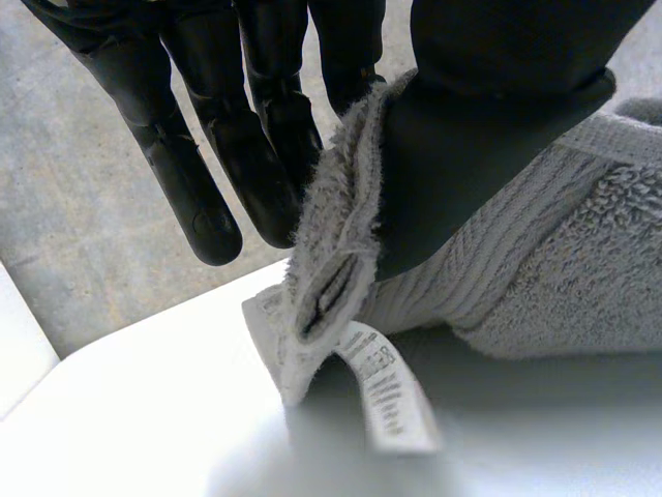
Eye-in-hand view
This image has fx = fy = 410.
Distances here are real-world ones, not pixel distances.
Measured point to point, the spot at pixel (172, 240) and the spot at pixel (178, 269) are 1.7 inches apart.
In this photo, of the spot at pixel (172, 240) and the spot at pixel (144, 342), the more distant one is the spot at pixel (172, 240).
From the lens, the spot at pixel (178, 269) is about 23.1 inches away.
The distance of the spot at pixel (267, 280) from the spot at pixel (144, 342) is about 6.4 inches.
The real-world distance between the spot at pixel (66, 376) and the spot at pixel (123, 330) is approximately 4.2 inches.
Measured from the camera, the spot at pixel (2, 105) is 19.9 inches away.
The distance from the camera to the spot at pixel (123, 330) is 22.1 inches.
In camera coordinates, the spot at pixel (66, 376) has a depth of 18.1 inches.
